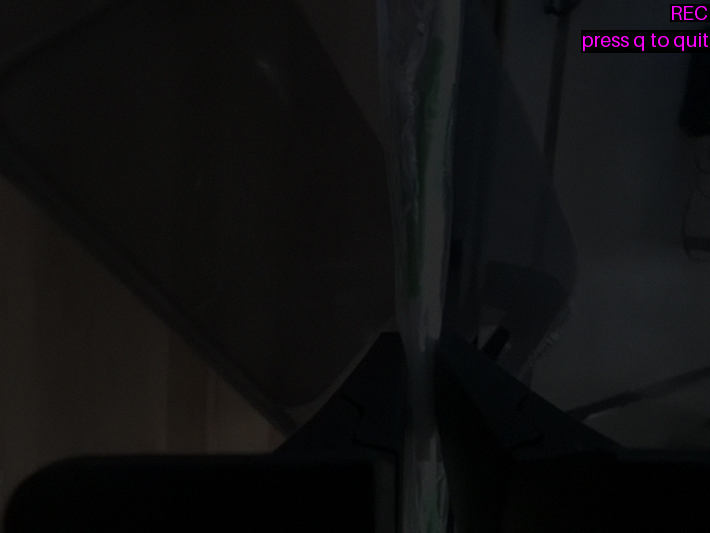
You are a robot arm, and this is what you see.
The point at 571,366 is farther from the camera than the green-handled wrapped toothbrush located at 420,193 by 1.87 m.
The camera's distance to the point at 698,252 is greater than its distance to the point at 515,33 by 1.01 m.
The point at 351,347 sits 0.24 m from the camera.
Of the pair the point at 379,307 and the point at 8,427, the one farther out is the point at 379,307.
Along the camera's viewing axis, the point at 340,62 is 0.21 m out.
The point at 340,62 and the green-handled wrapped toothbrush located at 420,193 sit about 0.14 m from each other.
